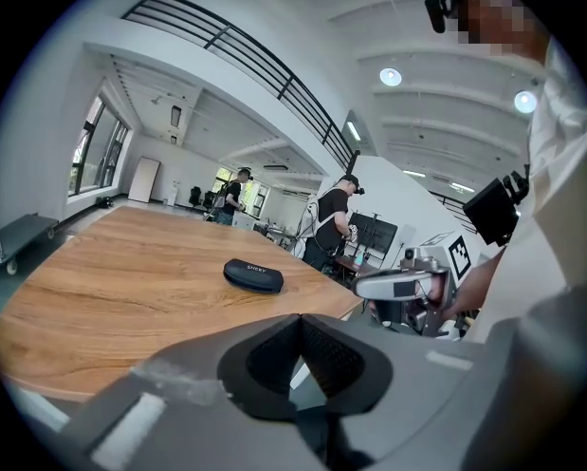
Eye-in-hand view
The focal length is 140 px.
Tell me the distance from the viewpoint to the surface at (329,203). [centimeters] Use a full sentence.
The surface at (329,203) has a depth from the camera of 115.5 centimeters.
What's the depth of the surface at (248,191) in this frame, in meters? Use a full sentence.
Looking through the camera, the surface at (248,191) is about 4.766 meters away.
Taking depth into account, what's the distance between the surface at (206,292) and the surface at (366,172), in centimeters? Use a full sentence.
In the real scene, the surface at (206,292) and the surface at (366,172) are separated by 436.8 centimeters, point to point.
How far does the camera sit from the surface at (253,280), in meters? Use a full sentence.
From where the picture was taken, the surface at (253,280) is about 0.348 meters away.
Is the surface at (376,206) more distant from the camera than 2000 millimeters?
Yes.
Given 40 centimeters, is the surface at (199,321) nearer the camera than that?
Yes.
